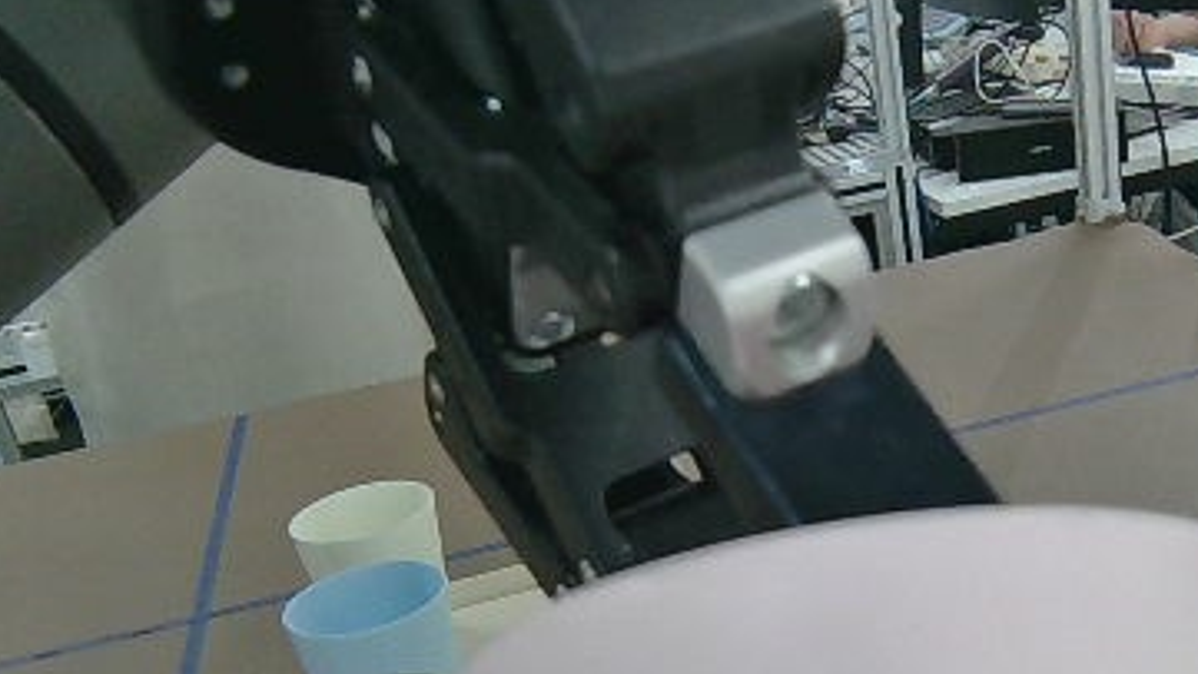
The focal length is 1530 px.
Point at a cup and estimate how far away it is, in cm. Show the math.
Location: (376, 619)
Opposite edges: (289, 638), (449, 613)
Apparent span = √((449 - 289)² + (638 - 613)²) = 162 px
Actual span ≈ 7.2 cm
Distance = focal length · actual span / apparent span = 1530 · 7.2 / 162 = 68.0 cm
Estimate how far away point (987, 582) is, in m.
0.105
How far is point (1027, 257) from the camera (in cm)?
135.6
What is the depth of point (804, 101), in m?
0.165
